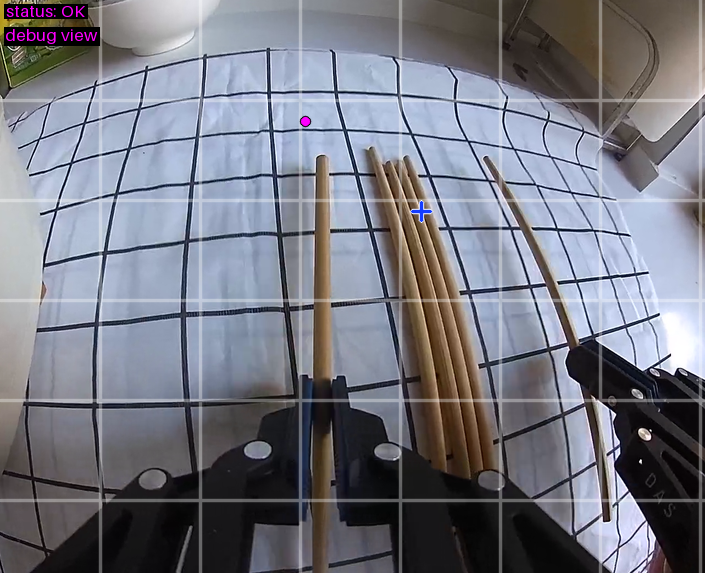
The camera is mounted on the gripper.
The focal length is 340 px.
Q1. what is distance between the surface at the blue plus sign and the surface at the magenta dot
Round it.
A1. Roughly 10 cm.

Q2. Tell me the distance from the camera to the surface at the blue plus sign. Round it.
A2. Estimated at 18 cm.

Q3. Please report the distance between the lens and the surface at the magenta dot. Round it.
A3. Somewhere near 20 cm.

